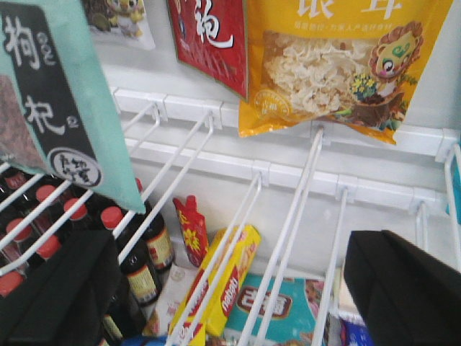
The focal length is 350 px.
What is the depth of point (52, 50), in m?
0.153
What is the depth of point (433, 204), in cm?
44.9
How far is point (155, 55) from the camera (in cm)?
48.3
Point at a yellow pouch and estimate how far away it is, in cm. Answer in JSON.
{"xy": [343, 61], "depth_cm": 32.9}
